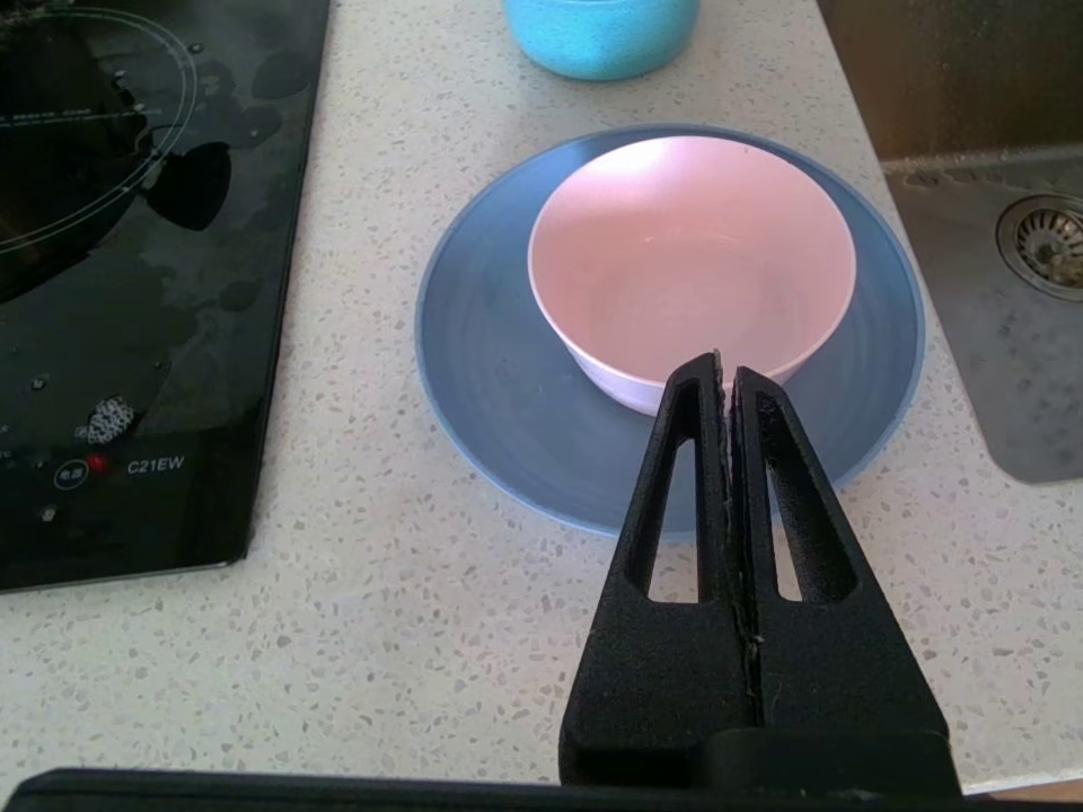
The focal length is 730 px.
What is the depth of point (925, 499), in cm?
27.9
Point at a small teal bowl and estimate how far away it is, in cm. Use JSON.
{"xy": [597, 41], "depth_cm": 34.4}
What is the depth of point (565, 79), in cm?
37.3
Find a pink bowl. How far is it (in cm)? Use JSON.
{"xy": [693, 252], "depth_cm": 30.7}
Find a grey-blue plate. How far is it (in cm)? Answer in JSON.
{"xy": [537, 426], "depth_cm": 26.2}
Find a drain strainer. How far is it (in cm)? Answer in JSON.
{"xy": [1064, 240], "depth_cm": 60.1}
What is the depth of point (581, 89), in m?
0.370
